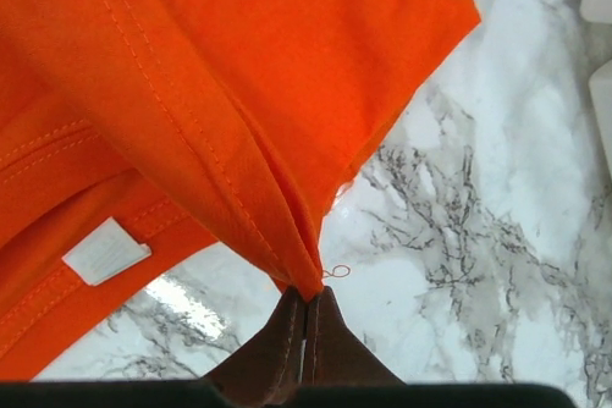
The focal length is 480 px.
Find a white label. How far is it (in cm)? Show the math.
Pixel: (105, 251)
Opposite edges: (80, 277), (130, 236)
Span in the image = √((130 - 80)² + (277 - 236)²) = 65 px
Physical span ≈ 2.6 cm
Distance = focal length · physical span / span in the image = 480 · 2.6 / 65 = 19.2 cm
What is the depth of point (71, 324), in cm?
20.2
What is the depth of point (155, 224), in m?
0.200
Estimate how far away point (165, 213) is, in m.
0.200
